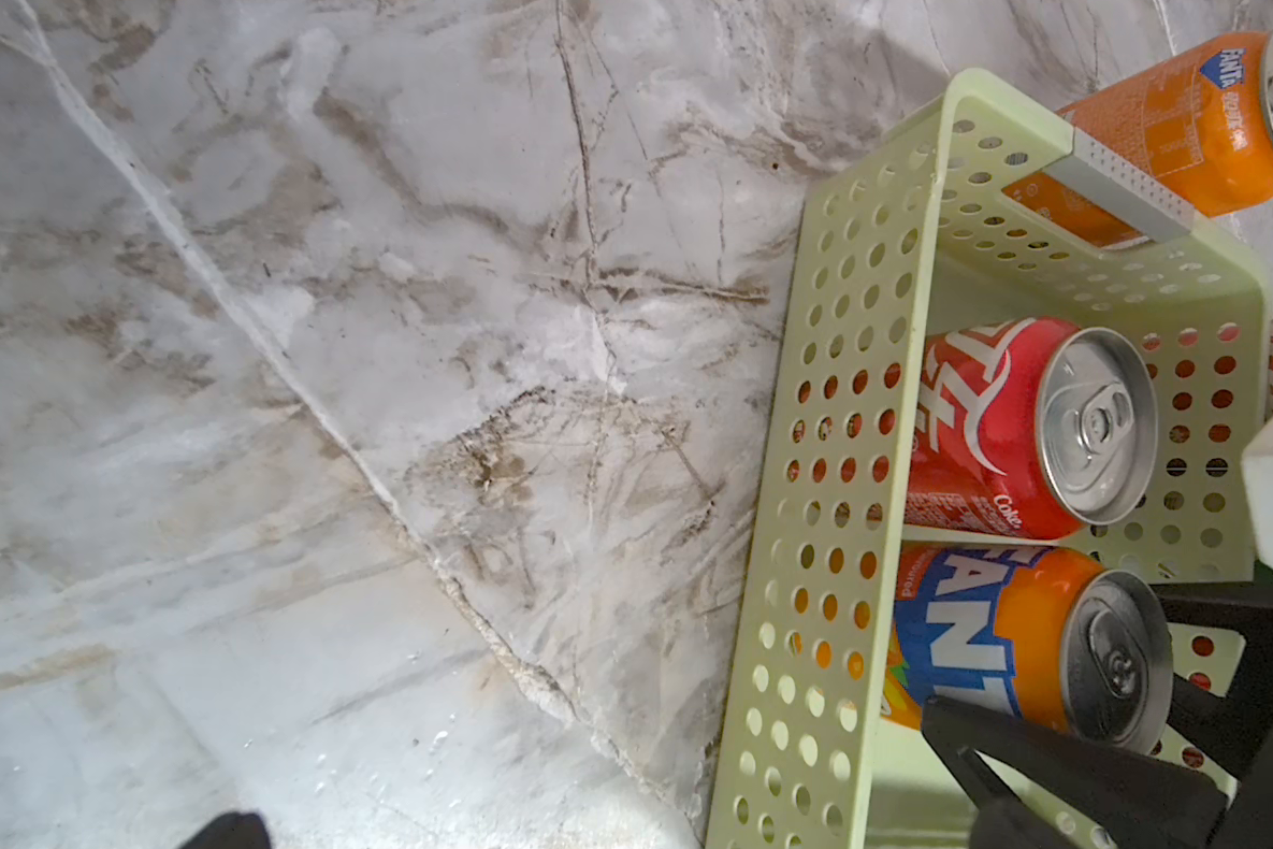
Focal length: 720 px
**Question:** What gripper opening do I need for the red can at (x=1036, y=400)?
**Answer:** ~0.070 metres

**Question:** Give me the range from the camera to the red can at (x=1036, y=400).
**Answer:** ~0.204 metres

